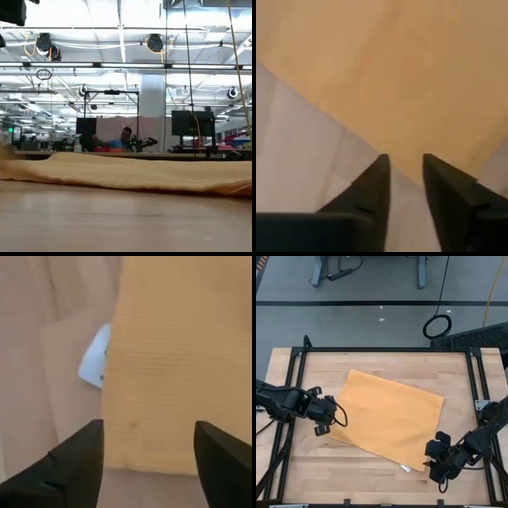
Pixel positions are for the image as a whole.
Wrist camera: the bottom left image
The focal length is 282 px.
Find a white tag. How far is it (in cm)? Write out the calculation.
Pixel: (96, 366)
Opposite edges: (89, 383), (97, 331)
Apparent size = √((97 − 89)² + (383 − 331)²) = 53 px
Real size ≈ 4.0 cm
Depth = focal length × real size / apparent size = 282 × 4.0 / 53 = 21.3 cm
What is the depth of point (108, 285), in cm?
21.7
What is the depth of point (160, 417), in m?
0.18
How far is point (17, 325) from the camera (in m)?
0.23
